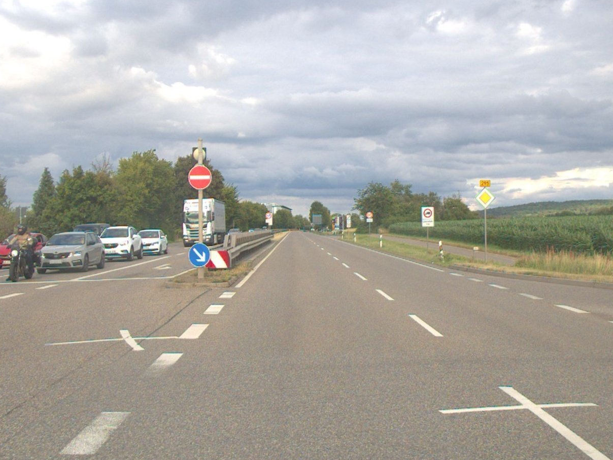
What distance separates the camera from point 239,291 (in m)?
19.4

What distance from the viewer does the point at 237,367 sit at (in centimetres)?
924

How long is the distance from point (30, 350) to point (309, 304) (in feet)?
23.1

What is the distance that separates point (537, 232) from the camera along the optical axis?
169ft

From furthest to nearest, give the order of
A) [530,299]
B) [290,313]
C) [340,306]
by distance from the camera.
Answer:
[530,299], [340,306], [290,313]

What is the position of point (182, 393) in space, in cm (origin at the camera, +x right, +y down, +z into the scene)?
(-115, 145, 762)

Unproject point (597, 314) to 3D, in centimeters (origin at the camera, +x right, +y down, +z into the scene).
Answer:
(557, 154, 1564)

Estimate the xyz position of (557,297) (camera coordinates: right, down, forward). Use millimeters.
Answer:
(5979, 1521, 19487)

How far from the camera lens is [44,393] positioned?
7.78 metres

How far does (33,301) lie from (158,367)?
9.76 m

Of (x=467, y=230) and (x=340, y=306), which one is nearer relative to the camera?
(x=340, y=306)

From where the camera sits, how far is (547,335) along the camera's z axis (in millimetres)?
12271

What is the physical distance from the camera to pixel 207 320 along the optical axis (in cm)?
1372

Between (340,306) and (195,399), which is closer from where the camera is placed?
(195,399)

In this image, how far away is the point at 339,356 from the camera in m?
10.1

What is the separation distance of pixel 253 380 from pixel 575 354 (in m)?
4.41

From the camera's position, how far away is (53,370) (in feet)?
29.3

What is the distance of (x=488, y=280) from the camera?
25.7 m

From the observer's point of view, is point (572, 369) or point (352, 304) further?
point (352, 304)

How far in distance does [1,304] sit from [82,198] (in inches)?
2094

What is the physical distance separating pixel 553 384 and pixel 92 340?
627 centimetres

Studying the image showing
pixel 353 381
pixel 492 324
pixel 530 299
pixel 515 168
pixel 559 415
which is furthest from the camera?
pixel 515 168

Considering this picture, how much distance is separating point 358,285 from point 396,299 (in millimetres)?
4327
